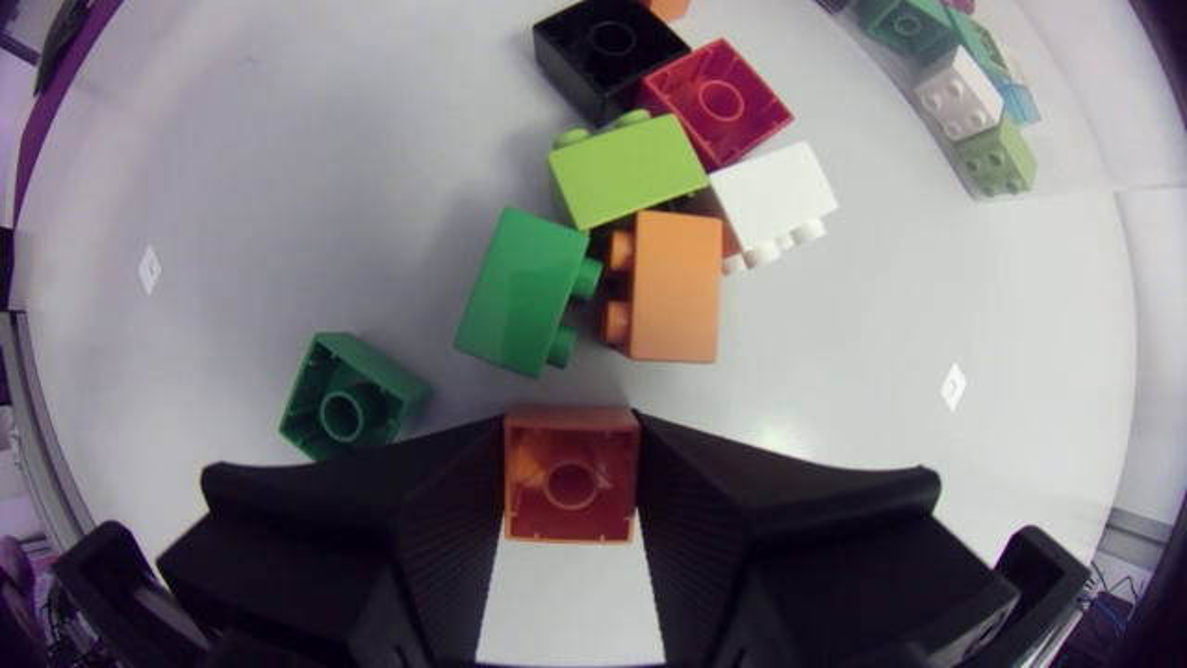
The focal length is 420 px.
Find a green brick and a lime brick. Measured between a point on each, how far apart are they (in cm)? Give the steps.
Green brick: pixel (525, 290), depth ~ 8.5 cm
Lime brick: pixel (627, 167), depth ~ 8.6 cm
Difference in the image plane ~ 3.4 cm
Depth difference = 8.6 - 8.5 = 0.1 cm
Straight-line distance = sqrt(difference in the image plane**2 + depth difference**2) = sqrt(3.4**2 + 0.1**2) = 3.4 cm
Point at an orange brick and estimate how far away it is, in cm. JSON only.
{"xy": [570, 477], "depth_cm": 9.0}
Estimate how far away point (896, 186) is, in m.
0.122
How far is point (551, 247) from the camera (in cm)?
8.5
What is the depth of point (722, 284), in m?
0.118
